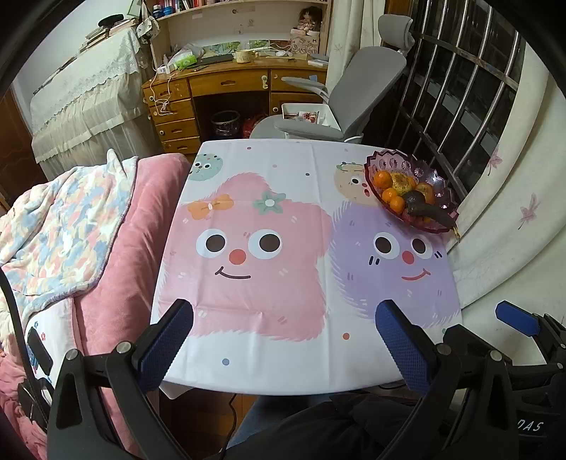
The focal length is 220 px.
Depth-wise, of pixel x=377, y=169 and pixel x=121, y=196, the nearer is pixel x=377, y=169.
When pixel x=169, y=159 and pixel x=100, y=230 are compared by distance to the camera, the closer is pixel x=100, y=230.
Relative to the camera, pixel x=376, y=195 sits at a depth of 16.5 inches.
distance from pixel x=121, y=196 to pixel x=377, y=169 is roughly 34.5 inches
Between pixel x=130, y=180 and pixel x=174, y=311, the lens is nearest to pixel x=174, y=311.
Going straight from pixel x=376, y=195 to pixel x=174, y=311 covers 16.9 inches.
